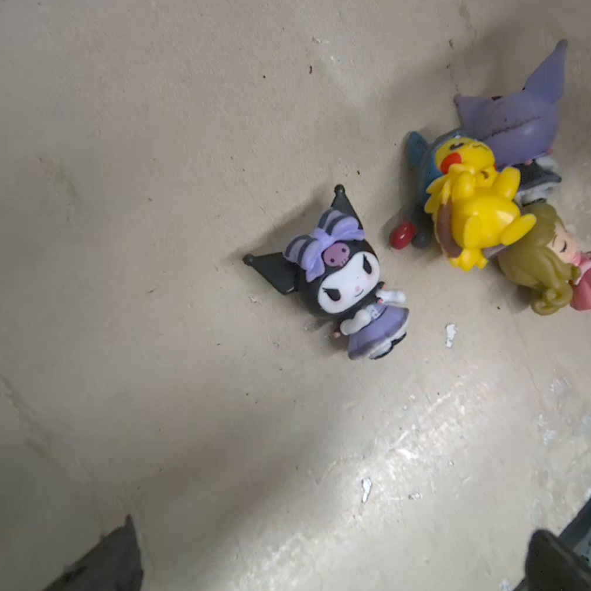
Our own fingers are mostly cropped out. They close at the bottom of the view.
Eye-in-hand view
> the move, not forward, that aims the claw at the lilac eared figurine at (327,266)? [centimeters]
Left by 0.1 cm, then up by 3.9 cm.
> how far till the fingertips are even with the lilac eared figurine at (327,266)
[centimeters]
8.6 cm.
